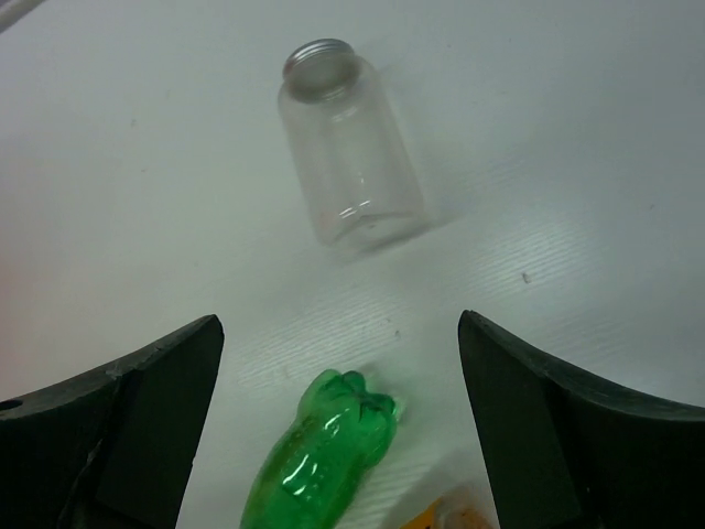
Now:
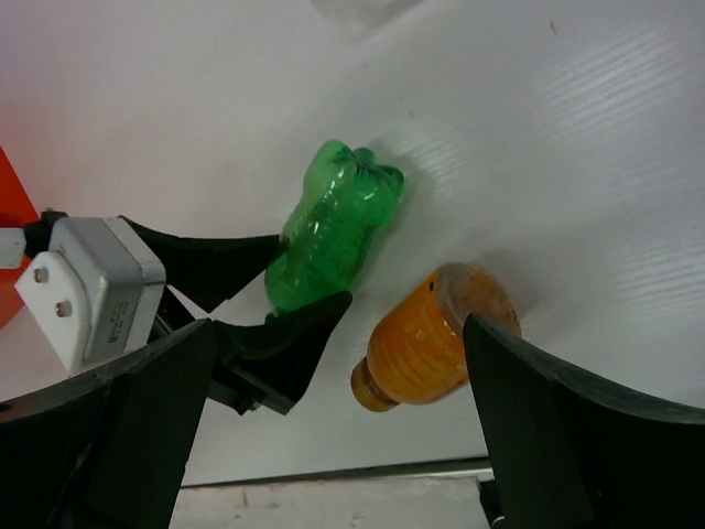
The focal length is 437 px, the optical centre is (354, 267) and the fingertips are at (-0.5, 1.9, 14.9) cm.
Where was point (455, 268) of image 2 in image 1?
[448, 505]
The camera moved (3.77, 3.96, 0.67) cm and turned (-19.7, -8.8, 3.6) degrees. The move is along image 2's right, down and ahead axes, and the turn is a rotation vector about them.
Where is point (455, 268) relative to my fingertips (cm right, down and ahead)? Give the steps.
Match in image 1: (448, 505)
Lens distortion: small
Without the rotation = (448, 505) rotated by (19.7, 8.8, -3.6) degrees = (516, 334)
Shift in y = 334 - 268 = 66 px
Pixels from centre = 334 - 267 = 67 px
Depth = (focal length × move down - pixels from centre × move ahead) / shift = (437 × 3.96 - 67 × 0.67) / 66 = (1730.52 - 44.89) / 66 = 1685.63 / 66 = 25.5 cm
Right of the camera = (x - centre x) × depth / focal length = (455 - 354) × 25.5 / 437 = 5.9 cm
Down from the camera = (y - centre y) × depth / focal length = (268 - 267) × 25.5 / 437 = 0.1 cm
Offset = (right, down, depth) - fingertips = (5.9, 0.1, 25.5) - (-0.5, 1.9, 14.9) = (6.4, -1.8, 10.6) cm
Is that point where the fingertips would close? no
